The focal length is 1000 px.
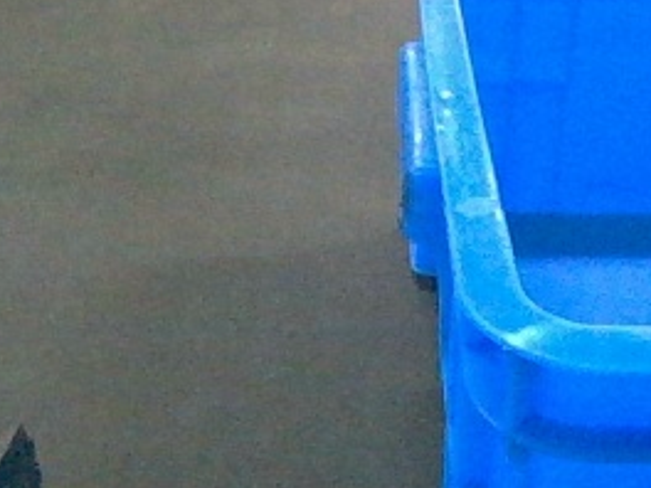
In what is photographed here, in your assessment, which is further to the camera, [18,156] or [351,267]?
[18,156]

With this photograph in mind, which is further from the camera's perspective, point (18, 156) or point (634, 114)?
point (18, 156)

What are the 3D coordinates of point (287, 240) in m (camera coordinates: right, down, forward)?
(-0.021, -0.002, 0.554)

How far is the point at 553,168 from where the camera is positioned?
0.528 metres

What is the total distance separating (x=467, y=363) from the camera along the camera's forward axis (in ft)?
0.739

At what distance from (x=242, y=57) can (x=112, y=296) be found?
34.0cm

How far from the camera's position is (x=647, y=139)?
517 millimetres

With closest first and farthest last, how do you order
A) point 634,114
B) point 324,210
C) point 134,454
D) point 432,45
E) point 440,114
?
point 440,114 < point 432,45 < point 134,454 < point 634,114 < point 324,210

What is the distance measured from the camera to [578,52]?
1.617 feet

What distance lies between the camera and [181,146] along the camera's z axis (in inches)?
26.03

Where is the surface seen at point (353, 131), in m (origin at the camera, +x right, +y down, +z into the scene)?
(0.019, -0.076, 0.678)

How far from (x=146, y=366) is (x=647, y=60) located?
286 millimetres

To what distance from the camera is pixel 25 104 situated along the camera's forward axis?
72.2 centimetres

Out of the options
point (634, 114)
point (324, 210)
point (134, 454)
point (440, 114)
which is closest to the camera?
point (440, 114)

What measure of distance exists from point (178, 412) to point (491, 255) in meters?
0.232

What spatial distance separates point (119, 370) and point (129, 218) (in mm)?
142

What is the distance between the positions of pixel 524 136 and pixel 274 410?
199mm

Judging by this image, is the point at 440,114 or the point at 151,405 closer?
the point at 440,114

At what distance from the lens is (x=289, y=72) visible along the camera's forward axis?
0.770 meters

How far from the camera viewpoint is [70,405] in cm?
43.7

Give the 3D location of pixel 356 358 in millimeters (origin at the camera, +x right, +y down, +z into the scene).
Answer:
(14, 53, 460)

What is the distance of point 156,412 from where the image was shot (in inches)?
16.95

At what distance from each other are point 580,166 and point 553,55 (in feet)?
0.215
